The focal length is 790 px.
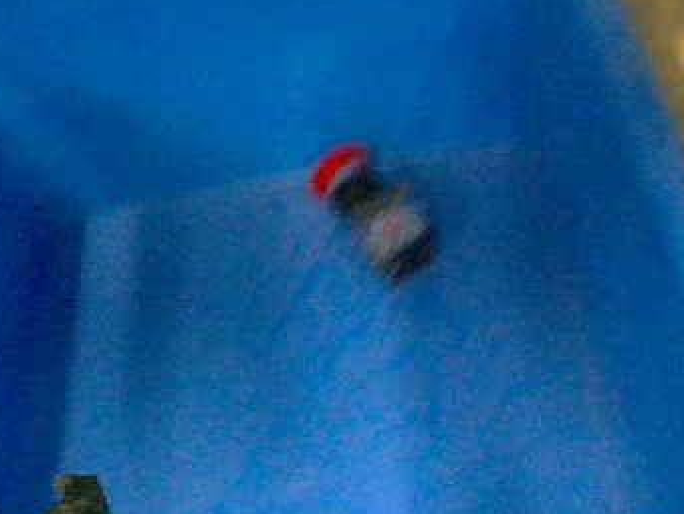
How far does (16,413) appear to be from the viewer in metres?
0.422

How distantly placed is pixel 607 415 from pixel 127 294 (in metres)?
0.283

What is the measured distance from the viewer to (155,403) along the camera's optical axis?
0.425m

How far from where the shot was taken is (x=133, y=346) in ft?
1.490

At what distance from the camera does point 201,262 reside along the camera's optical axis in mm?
479

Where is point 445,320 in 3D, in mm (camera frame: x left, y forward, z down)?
(-55, 419, 34)

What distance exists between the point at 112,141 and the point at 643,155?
1.017 feet

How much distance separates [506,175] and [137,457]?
0.850 ft

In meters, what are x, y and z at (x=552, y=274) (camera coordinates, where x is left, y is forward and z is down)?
(-0.112, 0.423, 0.010)

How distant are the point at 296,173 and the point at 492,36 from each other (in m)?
0.139

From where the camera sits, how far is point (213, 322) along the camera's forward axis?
1.483 feet

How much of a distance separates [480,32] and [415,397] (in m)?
0.190

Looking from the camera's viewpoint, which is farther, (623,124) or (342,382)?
(342,382)

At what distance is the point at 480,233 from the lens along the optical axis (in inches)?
17.55

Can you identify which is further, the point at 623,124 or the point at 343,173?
the point at 343,173

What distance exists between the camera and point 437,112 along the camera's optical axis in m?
0.455

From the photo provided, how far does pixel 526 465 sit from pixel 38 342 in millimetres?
283

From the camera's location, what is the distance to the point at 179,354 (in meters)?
0.444

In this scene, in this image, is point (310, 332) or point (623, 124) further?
point (310, 332)

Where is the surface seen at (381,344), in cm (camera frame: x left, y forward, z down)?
(-2.1, 41.8, 4.7)

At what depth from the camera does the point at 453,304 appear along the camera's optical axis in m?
0.424
